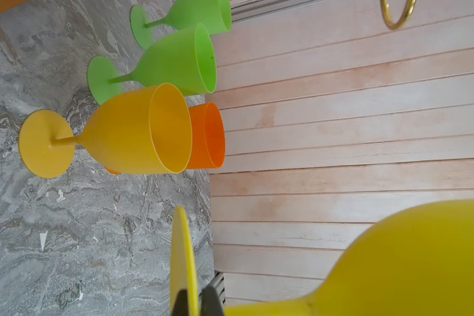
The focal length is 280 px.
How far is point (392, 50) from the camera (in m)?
0.709
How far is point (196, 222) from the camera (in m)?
0.690
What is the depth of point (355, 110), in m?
0.736
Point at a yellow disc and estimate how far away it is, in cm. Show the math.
Position in the image: (45, 158)
Endpoints: (42, 110), (50, 177)
Span in pixels = √((50 - 42)² + (177 - 110)²) = 67 px
Physical span ≈ 7.2 cm
Depth = focal length · physical span / span in pixels = 280 · 7.2 / 67 = 30.1 cm
